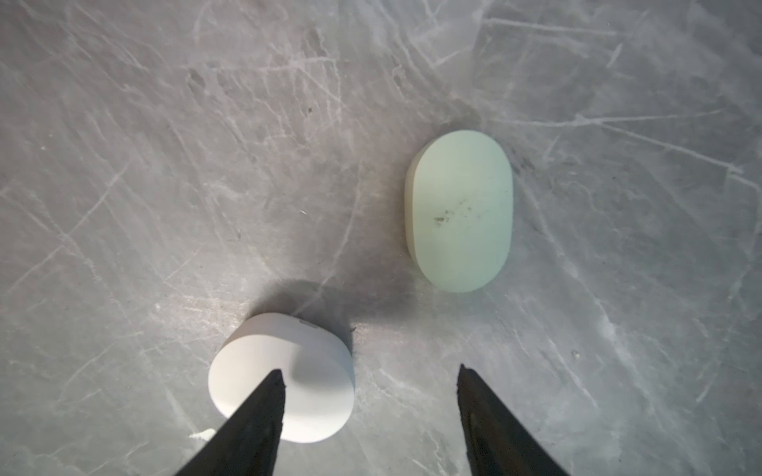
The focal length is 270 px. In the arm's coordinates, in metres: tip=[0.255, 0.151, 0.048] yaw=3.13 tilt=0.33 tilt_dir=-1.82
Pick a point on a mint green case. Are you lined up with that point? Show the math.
Mint green case: at (460, 214)
Spot straight below the gripper: (368, 329)
Error right in the image: about 0.033 m
Error up in the image: about 0.055 m
Image right, in the arm's axes = (cos(yaw), sin(yaw)) = (cos(3.13), sin(3.13)) = (-1.000, 0.012)
Image up, in the arm's axes = (-sin(yaw), cos(yaw)) = (-0.012, -1.000)
Move = error right * image right + error up * image up = 0.033 * (-1.000, 0.012) + 0.055 * (-0.012, -1.000) = (-0.034, -0.055) m
Target = tip + move = (0.255, 0.151) + (-0.034, -0.055) = (0.221, 0.096) m
Length of the move = sqrt((-0.034)^2 + (-0.055)^2) = 0.065 m
Lined up (within 0.02 m)? 0.065 >= 0.02, so no
